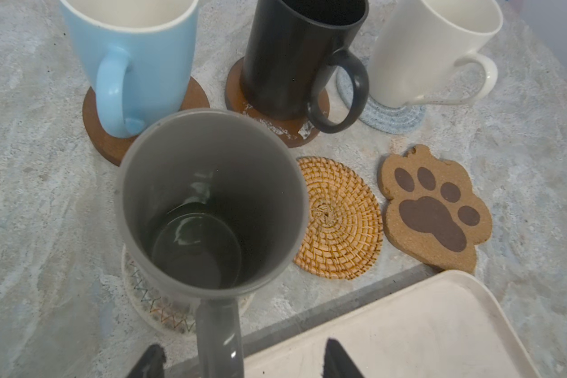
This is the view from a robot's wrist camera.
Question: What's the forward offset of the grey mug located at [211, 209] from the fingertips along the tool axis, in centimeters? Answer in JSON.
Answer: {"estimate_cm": 13.4}

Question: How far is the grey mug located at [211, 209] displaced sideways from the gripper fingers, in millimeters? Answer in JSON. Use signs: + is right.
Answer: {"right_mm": -18}

